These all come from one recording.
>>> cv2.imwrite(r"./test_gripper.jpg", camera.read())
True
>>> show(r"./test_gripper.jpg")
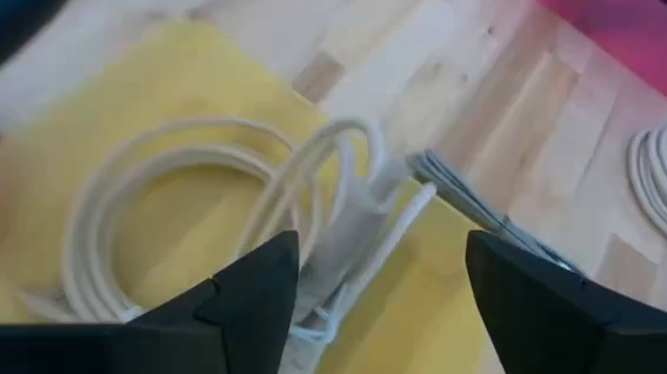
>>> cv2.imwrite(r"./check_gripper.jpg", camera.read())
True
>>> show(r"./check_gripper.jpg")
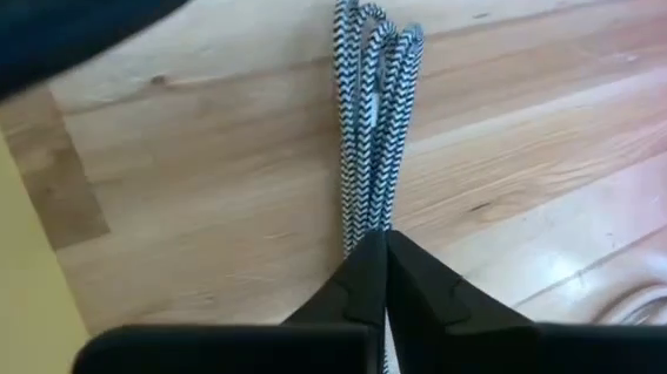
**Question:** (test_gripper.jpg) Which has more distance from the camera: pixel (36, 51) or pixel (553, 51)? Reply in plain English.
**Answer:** Given pixel (553, 51) and pixel (36, 51), the farther one from the lens is pixel (553, 51).

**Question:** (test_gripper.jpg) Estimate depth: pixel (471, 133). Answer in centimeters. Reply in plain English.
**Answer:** From where the picture was taken, pixel (471, 133) is about 32.6 cm away.

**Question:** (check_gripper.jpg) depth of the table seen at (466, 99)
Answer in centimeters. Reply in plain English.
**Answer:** In camera coordinates, the table seen at (466, 99) has a depth of 13.6 cm.

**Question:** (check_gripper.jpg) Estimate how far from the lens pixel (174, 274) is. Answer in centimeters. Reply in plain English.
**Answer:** The estimated depth of pixel (174, 274) from the camera is 11.4 cm.

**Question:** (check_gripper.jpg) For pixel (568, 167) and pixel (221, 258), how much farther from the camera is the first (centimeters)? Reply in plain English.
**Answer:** The distance from the camera to pixel (568, 167) exceeds that to pixel (221, 258) by 4.5 cm.

